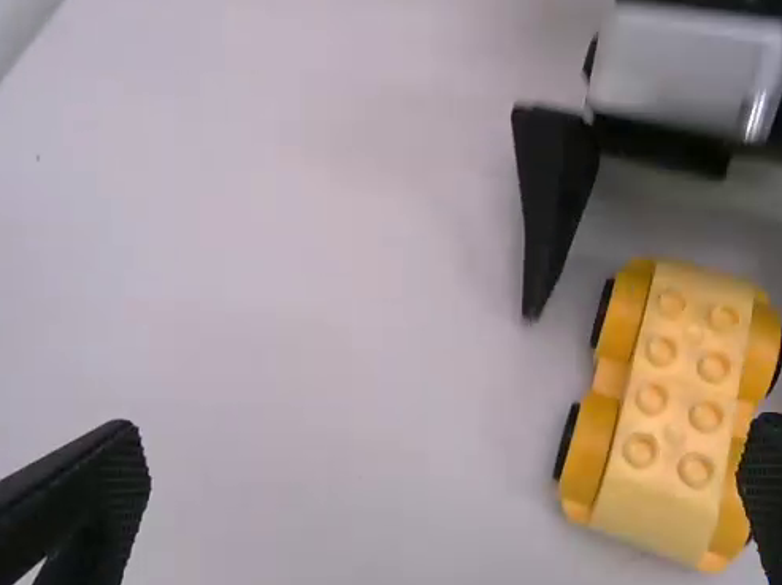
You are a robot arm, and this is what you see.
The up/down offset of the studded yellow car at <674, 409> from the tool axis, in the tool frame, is 6 cm down.
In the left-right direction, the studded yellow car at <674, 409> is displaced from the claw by 7 cm right.
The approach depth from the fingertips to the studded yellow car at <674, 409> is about 7 cm.
